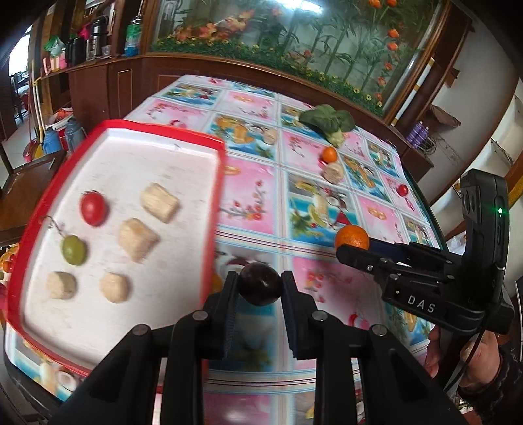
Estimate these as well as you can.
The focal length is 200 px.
Is the width of the dark plum smaller than 0.011 m?
=> No.
Compared with the red tray @ (x=216, y=183), is the dark plum closer to the camera or farther from it?
=> Closer.
Would a person carrying the red tomato @ (x=93, y=208) over to the red tray @ (x=216, y=183) have to move it toward the right or the left side of the photo?
=> Right.
depth check: moving the red tomato @ (x=93, y=208) to the red tray @ (x=216, y=183), does it go closer to the camera or farther from it?
=> Farther.
The red tomato @ (x=93, y=208) is the target. Which way does the dark plum have to move in the image to reach it, right or left?
=> Left.
Toward the dark plum in the image: is the red tomato @ (x=93, y=208) moved up or down?
=> Down.
Looking at the picture, is the red tray @ (x=216, y=183) down or up from the dark plum? Just say which.
=> Up.
